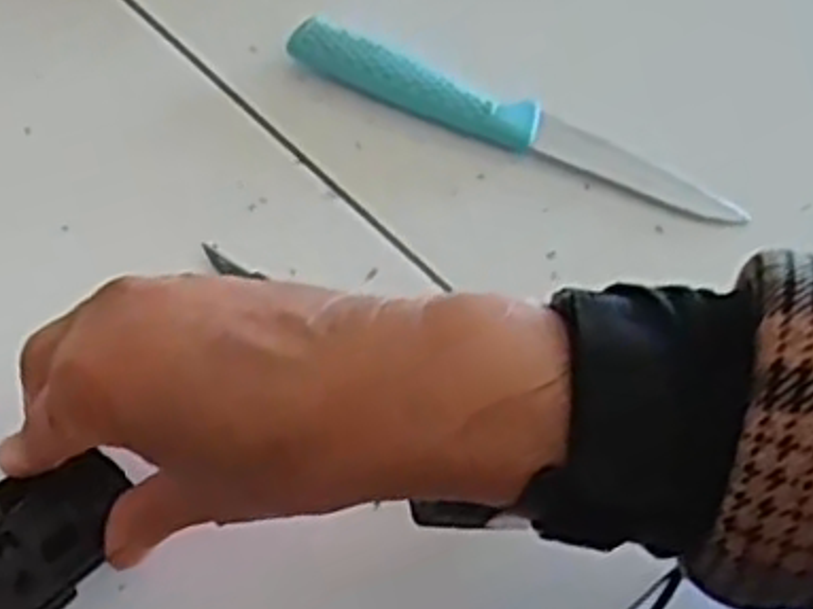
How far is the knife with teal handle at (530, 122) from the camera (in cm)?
46.0
